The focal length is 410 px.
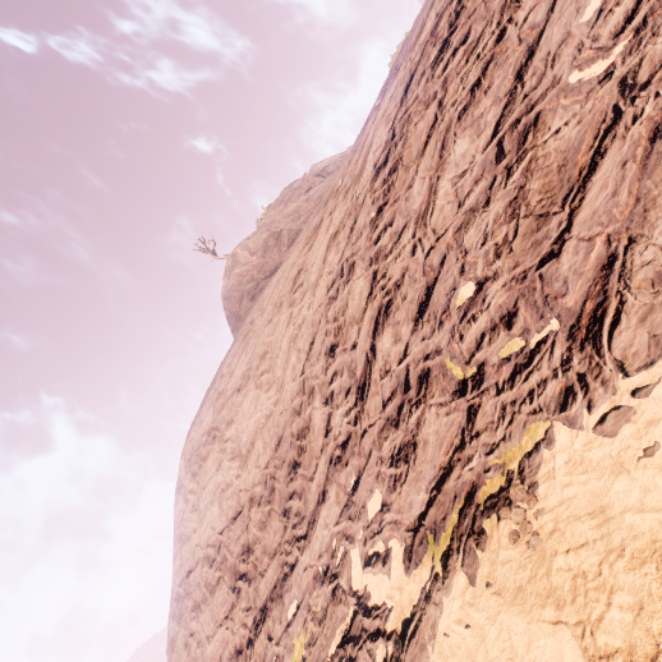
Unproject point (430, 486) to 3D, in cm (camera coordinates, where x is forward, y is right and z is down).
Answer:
(430, 103, 160)

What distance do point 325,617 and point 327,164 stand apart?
1277 inches

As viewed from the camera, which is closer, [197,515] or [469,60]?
[469,60]

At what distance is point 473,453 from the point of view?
374 cm

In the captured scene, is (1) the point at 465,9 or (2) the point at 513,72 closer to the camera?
(2) the point at 513,72

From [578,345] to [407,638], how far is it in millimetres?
2881

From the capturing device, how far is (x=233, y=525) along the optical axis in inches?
479

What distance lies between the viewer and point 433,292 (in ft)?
17.4

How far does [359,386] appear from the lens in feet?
23.5

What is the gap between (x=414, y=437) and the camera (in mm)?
4972

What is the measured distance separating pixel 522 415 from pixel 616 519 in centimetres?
126

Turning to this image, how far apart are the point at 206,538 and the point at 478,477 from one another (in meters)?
12.3

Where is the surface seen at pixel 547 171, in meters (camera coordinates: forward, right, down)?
(3.65, 2.02, -1.49)

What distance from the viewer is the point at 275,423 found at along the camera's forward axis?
11513mm

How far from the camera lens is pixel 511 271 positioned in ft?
12.5

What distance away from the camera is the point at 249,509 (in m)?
11.6

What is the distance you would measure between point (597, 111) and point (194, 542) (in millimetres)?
15352

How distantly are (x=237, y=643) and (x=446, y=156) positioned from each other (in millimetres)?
11015

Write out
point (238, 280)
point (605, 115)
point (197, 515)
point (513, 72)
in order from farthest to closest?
1. point (238, 280)
2. point (197, 515)
3. point (513, 72)
4. point (605, 115)

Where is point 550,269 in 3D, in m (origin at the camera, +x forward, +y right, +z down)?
(3.28, 1.82, -0.52)

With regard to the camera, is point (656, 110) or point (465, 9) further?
point (465, 9)

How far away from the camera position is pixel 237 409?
14.7 meters

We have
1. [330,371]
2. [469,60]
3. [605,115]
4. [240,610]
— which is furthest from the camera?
[240,610]
